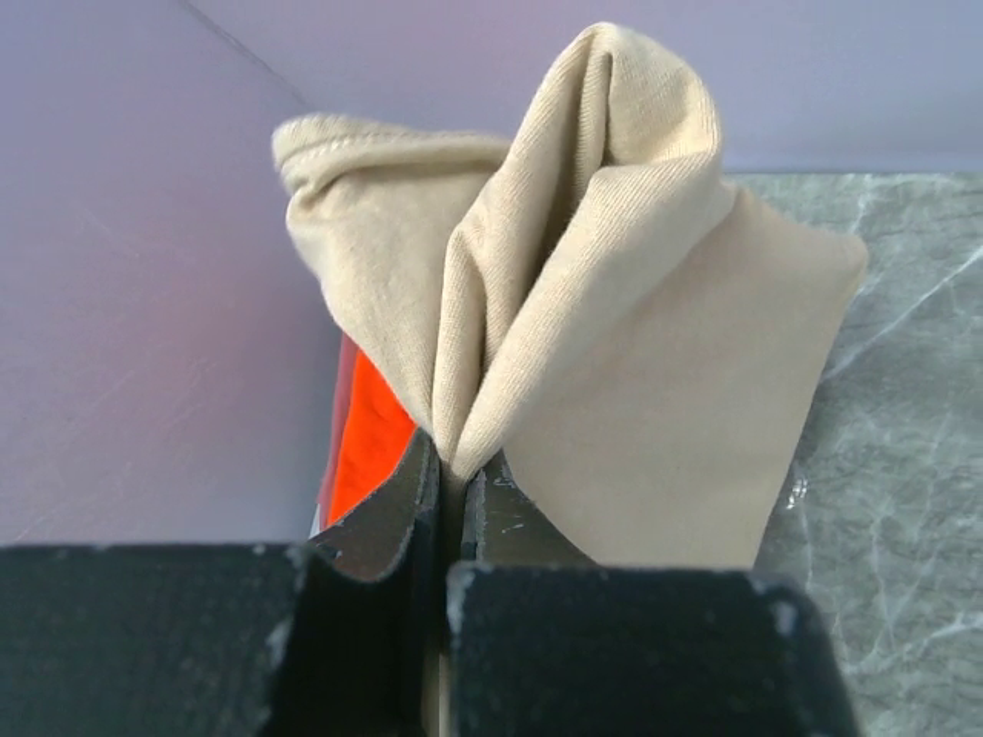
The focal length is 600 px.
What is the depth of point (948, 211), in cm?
33.5
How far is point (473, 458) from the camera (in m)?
0.117
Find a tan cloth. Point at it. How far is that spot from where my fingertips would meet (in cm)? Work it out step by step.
Where the fingertips would meet: at (465, 444), depth ≈ 14.9 cm
Tan cloth: at (564, 295), depth ≈ 12.5 cm
Forward = object depth - fingertip depth = 12.5 - 14.9 = -2.4 cm
Right of the fingertips ≈ 2.2 cm
Down from the fingertips ≈ -3.4 cm
Straight-line distance = sqrt(forward^2 + right^2 + down^2) = sqrt((-2.4)^2 + 2.2^2 + (-3.4)^2) = 4.7 cm
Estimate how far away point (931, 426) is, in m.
0.320
